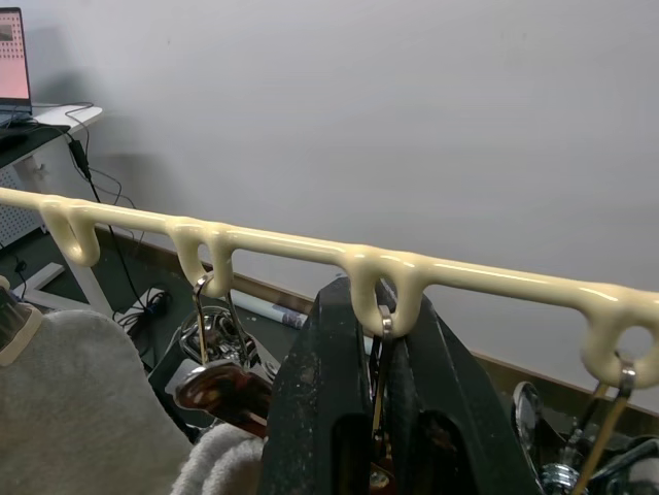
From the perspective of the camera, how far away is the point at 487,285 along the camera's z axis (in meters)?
0.068

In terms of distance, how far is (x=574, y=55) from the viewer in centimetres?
58.9

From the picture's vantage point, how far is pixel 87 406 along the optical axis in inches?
6.67

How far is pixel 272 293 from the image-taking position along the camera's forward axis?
1203mm

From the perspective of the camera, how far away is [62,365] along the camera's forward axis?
164 mm

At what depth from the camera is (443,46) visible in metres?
0.661

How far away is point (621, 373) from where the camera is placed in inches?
2.72

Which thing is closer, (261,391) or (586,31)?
(261,391)

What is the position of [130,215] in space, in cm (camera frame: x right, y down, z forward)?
(-4.6, -0.7, 9.2)

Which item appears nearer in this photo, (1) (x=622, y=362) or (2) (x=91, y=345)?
(1) (x=622, y=362)

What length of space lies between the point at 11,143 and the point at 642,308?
1.113 m

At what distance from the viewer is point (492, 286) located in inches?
2.69

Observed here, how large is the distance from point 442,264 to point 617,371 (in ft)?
0.117

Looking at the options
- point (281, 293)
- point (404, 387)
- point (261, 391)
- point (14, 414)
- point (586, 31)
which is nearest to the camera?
point (404, 387)

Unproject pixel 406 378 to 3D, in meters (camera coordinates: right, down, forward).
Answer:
(0.013, 0.022, 0.067)

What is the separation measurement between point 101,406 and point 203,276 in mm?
127

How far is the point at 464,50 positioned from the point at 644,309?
0.689 metres
